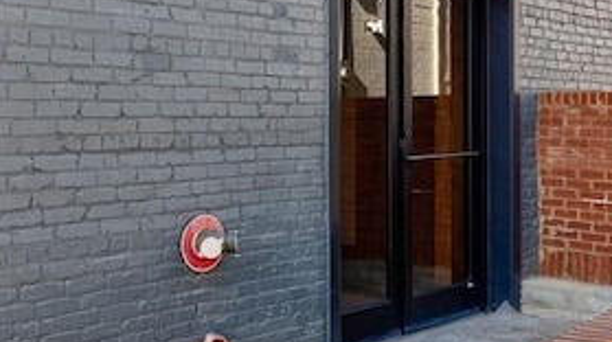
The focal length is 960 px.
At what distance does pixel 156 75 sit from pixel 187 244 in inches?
29.3

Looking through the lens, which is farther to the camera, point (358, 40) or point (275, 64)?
point (358, 40)

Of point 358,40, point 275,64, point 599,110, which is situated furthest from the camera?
point 599,110

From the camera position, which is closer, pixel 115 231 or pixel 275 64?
pixel 115 231

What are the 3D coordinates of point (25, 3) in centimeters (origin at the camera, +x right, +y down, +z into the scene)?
(-105, -63, 353)

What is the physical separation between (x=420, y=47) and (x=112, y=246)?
2771 mm

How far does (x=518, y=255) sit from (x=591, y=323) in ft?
8.81

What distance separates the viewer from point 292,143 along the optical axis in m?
4.77

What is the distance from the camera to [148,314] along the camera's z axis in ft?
13.3

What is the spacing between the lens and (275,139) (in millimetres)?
4661

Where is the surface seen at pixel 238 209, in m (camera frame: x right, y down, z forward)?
(-0.32, 0.18, 4.48)

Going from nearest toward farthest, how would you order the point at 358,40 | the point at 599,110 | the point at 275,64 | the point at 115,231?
1. the point at 115,231
2. the point at 275,64
3. the point at 358,40
4. the point at 599,110

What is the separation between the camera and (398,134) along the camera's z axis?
5.76m

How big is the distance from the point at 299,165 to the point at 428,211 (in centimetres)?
161

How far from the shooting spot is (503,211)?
6603 millimetres

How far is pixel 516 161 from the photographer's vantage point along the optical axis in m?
6.59

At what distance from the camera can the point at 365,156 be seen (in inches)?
220

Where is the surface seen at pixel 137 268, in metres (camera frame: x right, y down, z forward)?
(-0.70, 0.40, 4.00)

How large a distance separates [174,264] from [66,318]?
581 mm

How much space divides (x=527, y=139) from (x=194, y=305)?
334 centimetres

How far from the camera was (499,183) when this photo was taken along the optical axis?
21.6 ft

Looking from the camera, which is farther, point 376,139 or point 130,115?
point 376,139

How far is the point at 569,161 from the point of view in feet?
22.3
